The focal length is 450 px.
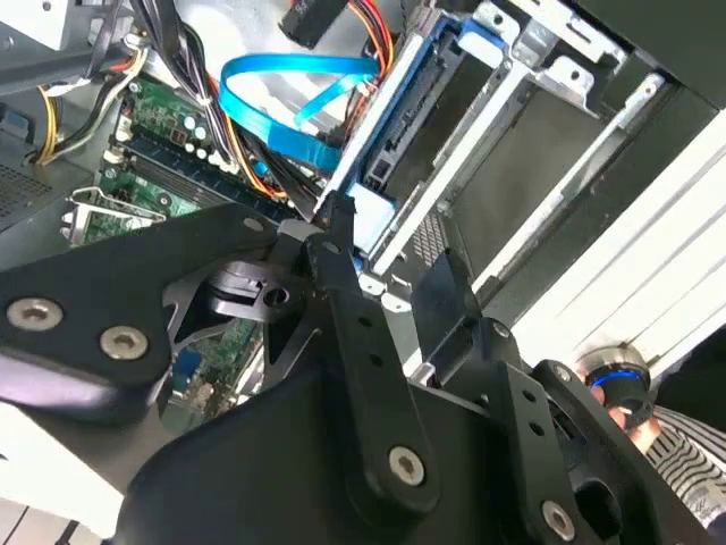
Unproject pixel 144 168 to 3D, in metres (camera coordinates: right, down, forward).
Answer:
(-0.158, -0.074, 0.327)

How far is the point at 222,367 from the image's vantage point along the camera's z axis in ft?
1.456

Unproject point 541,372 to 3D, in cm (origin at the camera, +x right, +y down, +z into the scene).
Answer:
(4.7, 2.6, 11.6)

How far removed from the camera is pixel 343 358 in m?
0.076

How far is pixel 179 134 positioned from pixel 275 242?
255 millimetres

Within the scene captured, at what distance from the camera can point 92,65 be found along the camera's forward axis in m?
0.243

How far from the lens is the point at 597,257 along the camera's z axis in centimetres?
38.5

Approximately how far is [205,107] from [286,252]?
18.9 centimetres

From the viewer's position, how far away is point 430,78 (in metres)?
0.174

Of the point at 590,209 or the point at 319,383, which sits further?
the point at 590,209

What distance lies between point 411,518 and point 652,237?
400 mm

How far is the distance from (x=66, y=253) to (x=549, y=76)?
0.556ft

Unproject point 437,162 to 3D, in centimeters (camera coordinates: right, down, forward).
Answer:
(3.2, -4.6, 19.1)

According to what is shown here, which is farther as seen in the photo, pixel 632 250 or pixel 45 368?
pixel 632 250

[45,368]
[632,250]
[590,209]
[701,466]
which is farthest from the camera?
[701,466]

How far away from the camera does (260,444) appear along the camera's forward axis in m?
0.064

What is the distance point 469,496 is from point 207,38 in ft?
1.093

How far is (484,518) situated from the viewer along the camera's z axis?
0.068 metres

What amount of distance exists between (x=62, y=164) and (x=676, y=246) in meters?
0.502

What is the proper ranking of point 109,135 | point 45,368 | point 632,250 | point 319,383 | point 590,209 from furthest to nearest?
1. point 632,250
2. point 109,135
3. point 590,209
4. point 319,383
5. point 45,368

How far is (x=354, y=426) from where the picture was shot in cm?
6.5

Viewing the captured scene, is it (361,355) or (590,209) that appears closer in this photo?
(361,355)

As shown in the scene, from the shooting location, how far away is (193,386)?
0.430 m
